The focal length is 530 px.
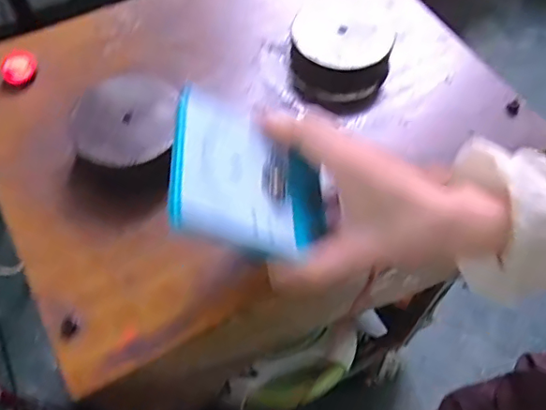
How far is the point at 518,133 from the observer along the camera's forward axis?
472mm

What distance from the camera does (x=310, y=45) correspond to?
48.1 cm

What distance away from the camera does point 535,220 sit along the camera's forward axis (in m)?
0.32

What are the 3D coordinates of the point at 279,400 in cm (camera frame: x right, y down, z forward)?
(0.9, 27.4, 73.2)

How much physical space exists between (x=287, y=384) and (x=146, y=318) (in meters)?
0.41

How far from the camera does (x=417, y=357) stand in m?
1.01

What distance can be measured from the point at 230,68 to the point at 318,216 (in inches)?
8.69

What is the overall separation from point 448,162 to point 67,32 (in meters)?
0.39

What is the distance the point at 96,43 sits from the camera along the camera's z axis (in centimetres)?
52.9

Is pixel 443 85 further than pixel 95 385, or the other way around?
pixel 443 85

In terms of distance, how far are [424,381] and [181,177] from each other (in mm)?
855

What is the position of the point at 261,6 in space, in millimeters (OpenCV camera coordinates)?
(-12, -203, 558)

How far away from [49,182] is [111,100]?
0.08 meters

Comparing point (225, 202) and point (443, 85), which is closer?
point (225, 202)

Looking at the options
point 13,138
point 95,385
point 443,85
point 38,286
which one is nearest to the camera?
point 95,385

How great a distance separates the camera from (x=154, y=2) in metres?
0.55

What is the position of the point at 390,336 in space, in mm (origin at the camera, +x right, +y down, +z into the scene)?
(209, 235, 939)

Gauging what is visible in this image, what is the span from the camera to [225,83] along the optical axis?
503mm

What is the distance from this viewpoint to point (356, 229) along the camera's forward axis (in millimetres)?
326

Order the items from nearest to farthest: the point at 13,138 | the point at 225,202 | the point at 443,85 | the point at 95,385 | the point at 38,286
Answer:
the point at 225,202 → the point at 95,385 → the point at 38,286 → the point at 13,138 → the point at 443,85

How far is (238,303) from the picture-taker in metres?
0.39

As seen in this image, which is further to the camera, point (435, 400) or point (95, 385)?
point (435, 400)

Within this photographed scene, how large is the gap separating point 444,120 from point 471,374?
687mm
